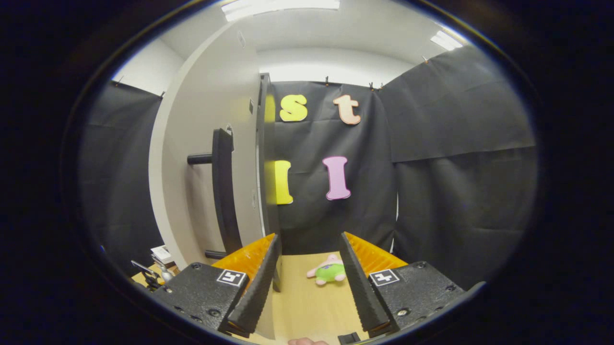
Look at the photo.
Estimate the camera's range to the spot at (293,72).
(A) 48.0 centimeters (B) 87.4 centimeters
(B) 87.4 centimeters
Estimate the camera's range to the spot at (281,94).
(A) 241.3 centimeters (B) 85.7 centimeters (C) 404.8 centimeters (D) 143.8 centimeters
(B) 85.7 centimeters
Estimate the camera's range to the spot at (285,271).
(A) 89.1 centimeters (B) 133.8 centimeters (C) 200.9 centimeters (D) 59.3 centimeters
(D) 59.3 centimeters
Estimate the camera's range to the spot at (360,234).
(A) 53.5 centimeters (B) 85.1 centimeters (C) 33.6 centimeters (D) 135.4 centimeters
(B) 85.1 centimeters
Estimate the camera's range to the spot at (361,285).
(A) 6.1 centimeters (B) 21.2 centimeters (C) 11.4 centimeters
(A) 6.1 centimeters
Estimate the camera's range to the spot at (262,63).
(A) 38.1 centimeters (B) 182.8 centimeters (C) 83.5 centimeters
(C) 83.5 centimeters
